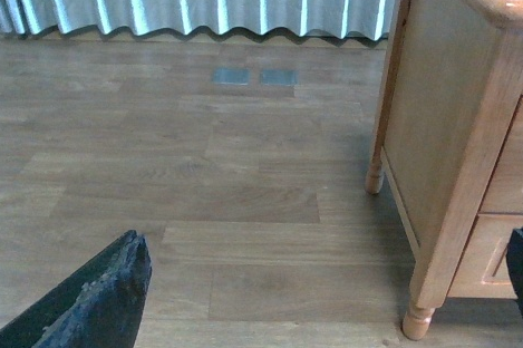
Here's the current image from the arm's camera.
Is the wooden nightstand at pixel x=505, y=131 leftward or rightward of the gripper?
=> right
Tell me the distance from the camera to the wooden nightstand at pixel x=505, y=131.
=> about 449 mm
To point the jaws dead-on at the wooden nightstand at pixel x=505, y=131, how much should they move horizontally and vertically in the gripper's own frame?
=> right by 219 mm, then down by 134 mm
